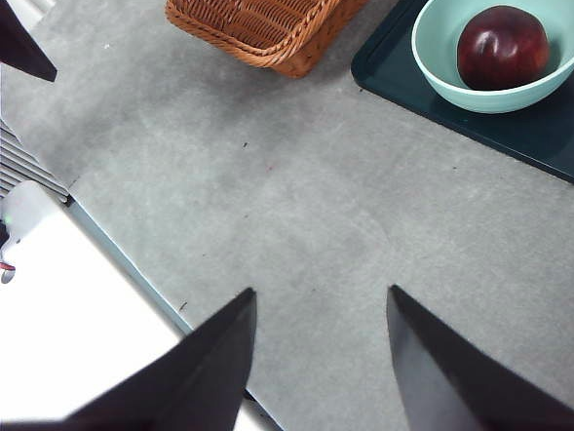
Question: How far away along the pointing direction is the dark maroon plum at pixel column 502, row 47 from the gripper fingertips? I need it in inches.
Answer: 8.5 inches more.

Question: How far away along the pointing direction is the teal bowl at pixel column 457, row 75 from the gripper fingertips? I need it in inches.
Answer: 10.5 inches more.

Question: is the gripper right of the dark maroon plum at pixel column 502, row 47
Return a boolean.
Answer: False

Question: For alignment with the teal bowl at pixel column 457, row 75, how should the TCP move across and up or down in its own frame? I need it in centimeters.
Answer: In the end effector's frame, pointing the fingers straight at the teal bowl at pixel column 457, row 75 calls for a shift of 11.2 centimeters to the right and 3.3 centimeters up.

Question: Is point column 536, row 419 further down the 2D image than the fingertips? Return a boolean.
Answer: True.

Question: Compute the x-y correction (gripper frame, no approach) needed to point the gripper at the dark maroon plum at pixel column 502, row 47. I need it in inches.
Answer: It's 4.9 inches to the right and 2.3 inches up.

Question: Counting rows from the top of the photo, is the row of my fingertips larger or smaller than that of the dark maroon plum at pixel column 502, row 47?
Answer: The row number is larger for the fingertips.

